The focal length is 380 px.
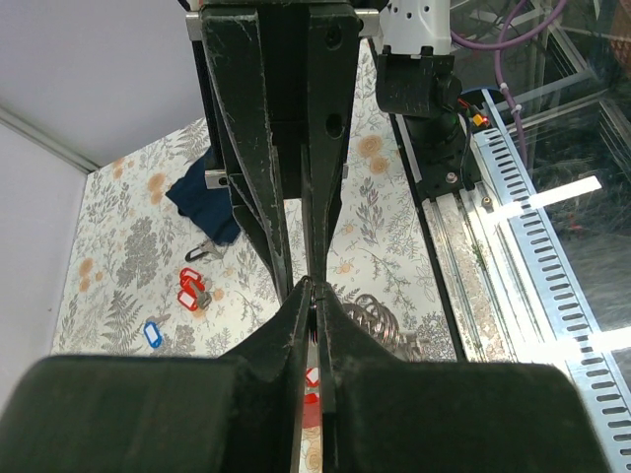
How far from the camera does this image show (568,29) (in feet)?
1.692

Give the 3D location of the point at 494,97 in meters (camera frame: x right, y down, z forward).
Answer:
(0.244, -0.200, 0.525)

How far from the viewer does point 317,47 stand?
143 millimetres

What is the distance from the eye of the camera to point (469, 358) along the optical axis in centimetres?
41.0

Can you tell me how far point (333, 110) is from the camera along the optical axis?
0.502ft

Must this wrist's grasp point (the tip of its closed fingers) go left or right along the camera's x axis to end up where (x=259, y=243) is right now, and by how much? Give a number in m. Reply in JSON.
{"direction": "left", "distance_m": 0.025}

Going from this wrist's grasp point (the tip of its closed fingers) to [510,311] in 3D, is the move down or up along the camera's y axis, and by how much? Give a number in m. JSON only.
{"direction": "down", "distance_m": 0.057}

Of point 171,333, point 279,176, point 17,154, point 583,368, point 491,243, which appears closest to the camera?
point 279,176

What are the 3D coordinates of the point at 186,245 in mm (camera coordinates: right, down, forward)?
(-227, 7, 662)

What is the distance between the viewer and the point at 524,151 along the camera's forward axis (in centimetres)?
47.4

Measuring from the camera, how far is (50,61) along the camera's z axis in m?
0.701

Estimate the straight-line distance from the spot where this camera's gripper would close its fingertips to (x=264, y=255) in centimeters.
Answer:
4.6

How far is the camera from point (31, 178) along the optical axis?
801mm

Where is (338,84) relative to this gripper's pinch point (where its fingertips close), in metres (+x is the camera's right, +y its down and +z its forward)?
(0.012, -0.080, 0.001)

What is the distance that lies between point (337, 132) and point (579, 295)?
1.192 ft

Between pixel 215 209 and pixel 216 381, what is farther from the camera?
pixel 215 209

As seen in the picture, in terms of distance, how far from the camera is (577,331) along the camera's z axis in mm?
378

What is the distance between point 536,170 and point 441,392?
0.504m

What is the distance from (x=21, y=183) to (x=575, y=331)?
38.43 inches

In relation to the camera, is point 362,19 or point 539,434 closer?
point 539,434

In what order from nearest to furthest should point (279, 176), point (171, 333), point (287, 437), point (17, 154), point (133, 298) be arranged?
point (287, 437), point (279, 176), point (171, 333), point (133, 298), point (17, 154)

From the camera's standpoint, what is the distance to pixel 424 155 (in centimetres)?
51.9

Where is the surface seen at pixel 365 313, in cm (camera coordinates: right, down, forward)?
(5.9, 9.0, 47.9)

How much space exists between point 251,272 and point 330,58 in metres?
0.462

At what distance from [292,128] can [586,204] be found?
0.403 m

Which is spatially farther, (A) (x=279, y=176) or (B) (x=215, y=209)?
(B) (x=215, y=209)

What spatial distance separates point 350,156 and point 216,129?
418 mm
